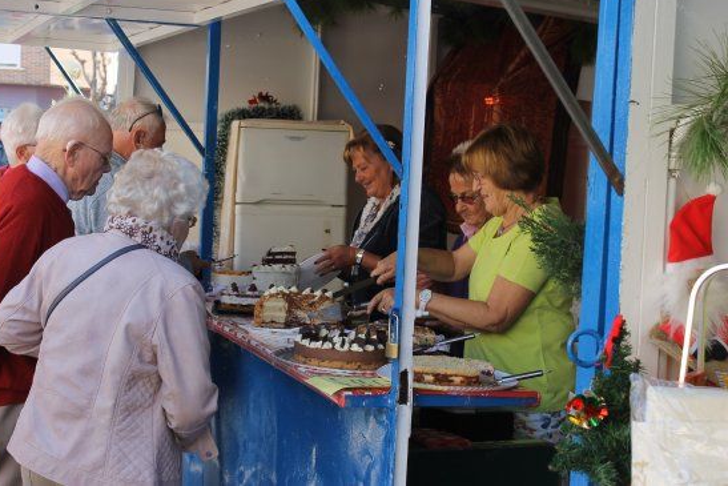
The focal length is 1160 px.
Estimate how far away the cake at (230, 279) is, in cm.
555.9
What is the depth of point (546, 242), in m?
3.307
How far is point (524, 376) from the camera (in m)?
3.662
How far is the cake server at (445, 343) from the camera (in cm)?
415.4
